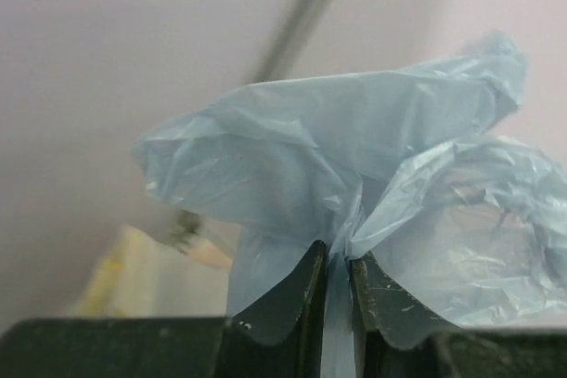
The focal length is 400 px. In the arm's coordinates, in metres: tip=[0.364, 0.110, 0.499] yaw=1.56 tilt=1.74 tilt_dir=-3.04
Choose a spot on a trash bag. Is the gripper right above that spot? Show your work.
Trash bag: pixel (353, 161)
Going straight down, the gripper lands at: (338, 249)
Offset right in the image ~ -0.014 m, after correcting for the viewing angle (in raw pixels, the point is right of the landing spot)
Offset up in the image ~ 0.008 m
Image right, in the arm's axes = (cos(yaw), sin(yaw)) = (cos(1.56), sin(1.56)) = (0.011, 1.000)
Image up, in the arm's axes = (-sin(yaw), cos(yaw)) = (-1.000, 0.011)
Move = offset right * image right + offset up * image up = -0.014 * (0.011, 1.000) + 0.008 * (-1.000, 0.011) = (-0.008, -0.014) m
New position = tip + move = (0.364, 0.110) + (-0.008, -0.014) = (0.356, 0.096) m
Distance to move = sqrt((-0.008)**2 + (-0.014)**2) = 0.016 m
Lined up (within 0.02 m)? 0.016 < 0.02, so yes
